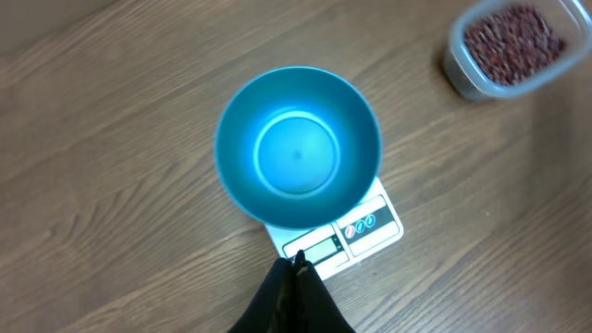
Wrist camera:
what is distance of the spot at pixel (196, 85) to the camera
A) 16.4 inches
B) 33.0 inches
Answer: A) 16.4 inches
distance from camera to the spot at pixel (98, 43)?
A) 16.6 inches
B) 8.8 inches
Answer: A) 16.6 inches
Camera distance of the spot at pixel (485, 50)?
A) 24.8 inches
B) 14.8 inches
C) 41.5 inches
D) 8.8 inches
Answer: B) 14.8 inches
How far from the spot at pixel (551, 16) is the spot at pixel (394, 178)?
A) 11.3 inches
B) 5.9 inches
Answer: A) 11.3 inches
distance camera the spot at pixel (25, 117)
A) 16.0 inches
B) 32.2 inches
C) 8.0 inches
Answer: A) 16.0 inches
distance camera the spot at pixel (394, 178)
A) 15.8 inches
B) 24.1 inches
Answer: A) 15.8 inches
Measure the spot at pixel (197, 63) to the spot at pixel (485, 50), straight line.
A) 26.3 inches
B) 15.0 inches
Answer: B) 15.0 inches
